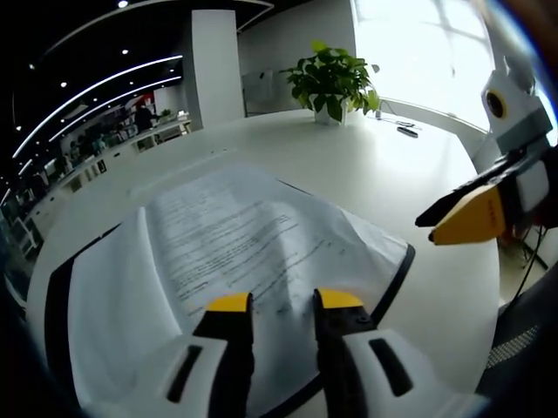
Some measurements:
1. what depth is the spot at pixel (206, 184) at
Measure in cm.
The spot at pixel (206, 184) sits about 27.4 cm away.
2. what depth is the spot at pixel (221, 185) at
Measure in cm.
The spot at pixel (221, 185) sits about 26.9 cm away.
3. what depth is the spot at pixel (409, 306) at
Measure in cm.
The spot at pixel (409, 306) sits about 10.5 cm away.
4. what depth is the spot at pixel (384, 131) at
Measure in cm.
The spot at pixel (384, 131) sits about 59.6 cm away.
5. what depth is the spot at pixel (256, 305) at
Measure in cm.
The spot at pixel (256, 305) sits about 11.4 cm away.
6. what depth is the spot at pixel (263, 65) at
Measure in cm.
The spot at pixel (263, 65) sits about 253.5 cm away.
